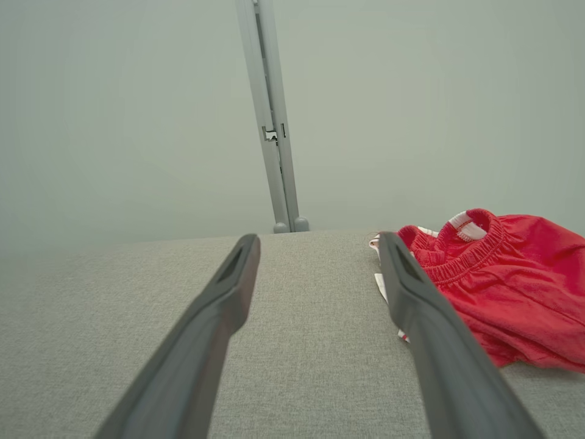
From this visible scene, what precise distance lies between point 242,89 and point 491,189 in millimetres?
680

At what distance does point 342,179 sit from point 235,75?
0.35 m

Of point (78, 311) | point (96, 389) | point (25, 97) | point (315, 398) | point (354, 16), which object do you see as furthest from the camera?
point (25, 97)

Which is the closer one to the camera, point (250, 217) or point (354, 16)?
point (354, 16)

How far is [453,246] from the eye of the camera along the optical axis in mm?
317

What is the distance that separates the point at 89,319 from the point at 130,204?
0.55 meters

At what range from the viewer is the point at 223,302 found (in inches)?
3.09

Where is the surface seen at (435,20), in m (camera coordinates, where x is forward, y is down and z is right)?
(0.608, -0.425, 0.305)

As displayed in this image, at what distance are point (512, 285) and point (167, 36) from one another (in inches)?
29.87

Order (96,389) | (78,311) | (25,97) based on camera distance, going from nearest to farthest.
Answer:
(96,389), (78,311), (25,97)

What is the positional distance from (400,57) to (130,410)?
75.5 cm

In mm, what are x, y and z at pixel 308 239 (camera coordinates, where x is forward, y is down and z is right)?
(473, 32, 25)

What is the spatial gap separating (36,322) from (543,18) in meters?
1.04

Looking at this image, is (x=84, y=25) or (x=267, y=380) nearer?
(x=267, y=380)

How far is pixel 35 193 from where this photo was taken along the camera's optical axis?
2.745ft

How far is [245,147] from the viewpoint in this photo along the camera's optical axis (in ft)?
2.44

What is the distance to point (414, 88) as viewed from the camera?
2.187 ft

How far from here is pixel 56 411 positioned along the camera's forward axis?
24.8 centimetres

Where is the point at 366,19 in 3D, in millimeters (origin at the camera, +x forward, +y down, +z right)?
(617, -424, 157)

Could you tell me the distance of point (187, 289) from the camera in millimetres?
374

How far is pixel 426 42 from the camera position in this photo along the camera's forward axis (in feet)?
2.05

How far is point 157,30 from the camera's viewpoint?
2.106ft

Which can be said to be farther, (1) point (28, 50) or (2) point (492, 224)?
(1) point (28, 50)
